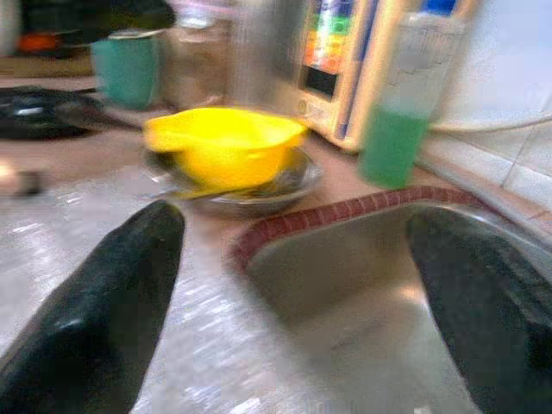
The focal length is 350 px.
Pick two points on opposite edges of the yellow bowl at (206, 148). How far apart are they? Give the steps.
Real size ≈ 11.9 cm
Edges: (150, 148), (289, 148)
Size in pixels = 289 - 150 = 139 px
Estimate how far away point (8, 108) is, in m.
0.367
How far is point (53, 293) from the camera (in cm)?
6.0
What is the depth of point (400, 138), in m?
0.355
